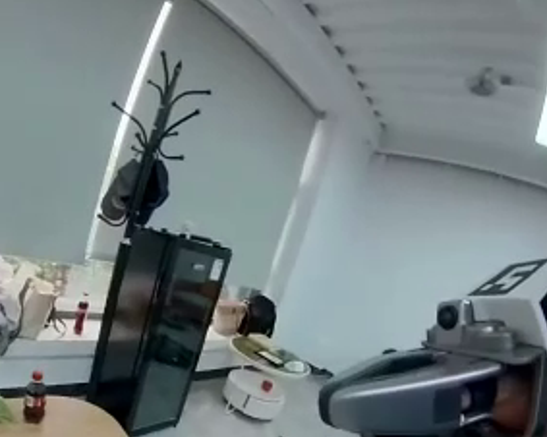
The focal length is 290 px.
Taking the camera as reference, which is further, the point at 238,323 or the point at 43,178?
the point at 238,323

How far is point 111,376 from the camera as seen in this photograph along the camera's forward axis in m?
1.039

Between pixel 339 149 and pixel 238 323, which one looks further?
pixel 339 149

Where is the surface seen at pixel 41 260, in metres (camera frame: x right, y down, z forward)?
(-1.163, 0.149, 1.185)

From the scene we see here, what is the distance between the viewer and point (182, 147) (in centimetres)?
180.4

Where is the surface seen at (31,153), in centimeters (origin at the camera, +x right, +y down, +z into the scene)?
(-108.9, -38.6, 111.7)

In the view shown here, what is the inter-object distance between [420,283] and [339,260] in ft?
2.939

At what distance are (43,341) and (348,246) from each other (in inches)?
123.81

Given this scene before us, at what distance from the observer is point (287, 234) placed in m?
2.810

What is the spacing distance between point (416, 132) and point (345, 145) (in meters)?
1.014

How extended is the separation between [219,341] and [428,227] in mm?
2437

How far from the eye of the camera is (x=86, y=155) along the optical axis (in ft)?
4.406

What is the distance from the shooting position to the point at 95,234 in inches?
56.93

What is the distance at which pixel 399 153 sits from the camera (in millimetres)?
3490

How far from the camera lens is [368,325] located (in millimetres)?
3069

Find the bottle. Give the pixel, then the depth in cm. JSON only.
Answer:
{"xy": [37, 399], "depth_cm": 48.6}

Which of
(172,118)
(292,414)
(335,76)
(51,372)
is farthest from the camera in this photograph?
(335,76)

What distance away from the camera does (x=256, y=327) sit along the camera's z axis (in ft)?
7.624
